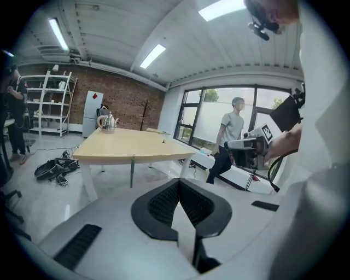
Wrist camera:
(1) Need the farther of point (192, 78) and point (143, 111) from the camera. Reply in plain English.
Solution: Seen from the camera, of point (192, 78) and point (143, 111) the further one is point (143, 111).
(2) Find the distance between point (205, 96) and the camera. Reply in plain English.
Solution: The distance between the lens and point (205, 96) is 2.54 m.
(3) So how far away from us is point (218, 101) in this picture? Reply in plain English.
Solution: Looking through the camera, point (218, 101) is about 2.23 m away.
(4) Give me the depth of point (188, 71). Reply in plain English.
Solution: From where the picture was taken, point (188, 71) is about 2.27 m away.
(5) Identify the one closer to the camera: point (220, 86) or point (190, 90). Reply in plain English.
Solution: Checking point (220, 86) against point (190, 90), the one with less depth is point (220, 86).
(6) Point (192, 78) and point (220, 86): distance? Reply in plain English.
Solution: From point (192, 78) to point (220, 86) it is 0.97 m.
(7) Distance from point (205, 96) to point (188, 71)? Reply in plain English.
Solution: Point (205, 96) lies at a distance from point (188, 71) of about 1.01 m.
